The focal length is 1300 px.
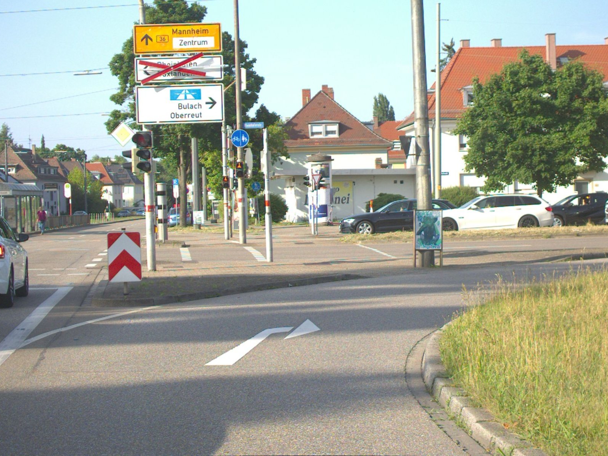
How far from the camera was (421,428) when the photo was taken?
352 inches

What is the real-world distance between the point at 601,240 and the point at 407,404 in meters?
29.7

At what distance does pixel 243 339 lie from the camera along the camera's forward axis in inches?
592

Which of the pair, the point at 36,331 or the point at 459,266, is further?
the point at 459,266

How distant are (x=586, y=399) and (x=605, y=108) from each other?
61.9m

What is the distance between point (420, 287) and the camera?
22.7m

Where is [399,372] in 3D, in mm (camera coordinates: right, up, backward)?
(884, -1317, -11978)

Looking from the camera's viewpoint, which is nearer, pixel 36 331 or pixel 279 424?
pixel 279 424

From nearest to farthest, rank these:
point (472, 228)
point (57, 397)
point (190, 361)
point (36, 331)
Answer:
1. point (57, 397)
2. point (190, 361)
3. point (36, 331)
4. point (472, 228)

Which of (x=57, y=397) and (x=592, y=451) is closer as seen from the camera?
(x=592, y=451)

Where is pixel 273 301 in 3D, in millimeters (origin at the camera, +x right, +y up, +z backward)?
(-476, -1124, -19920)

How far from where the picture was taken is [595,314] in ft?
48.4

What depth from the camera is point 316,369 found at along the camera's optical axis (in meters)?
12.2

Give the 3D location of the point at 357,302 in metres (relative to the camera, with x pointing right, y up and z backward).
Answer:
(0.81, -1.12, -19.67)

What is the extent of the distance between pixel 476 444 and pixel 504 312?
21.6ft

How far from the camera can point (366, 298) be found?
20.4 m

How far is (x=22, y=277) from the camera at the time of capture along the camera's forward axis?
19.3 m

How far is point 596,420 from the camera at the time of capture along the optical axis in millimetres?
7975

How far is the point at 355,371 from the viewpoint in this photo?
12.0 meters

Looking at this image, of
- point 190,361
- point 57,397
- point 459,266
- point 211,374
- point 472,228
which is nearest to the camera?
point 57,397

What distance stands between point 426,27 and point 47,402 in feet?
64.6

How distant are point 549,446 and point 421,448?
101cm

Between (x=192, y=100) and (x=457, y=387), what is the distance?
64.3 ft
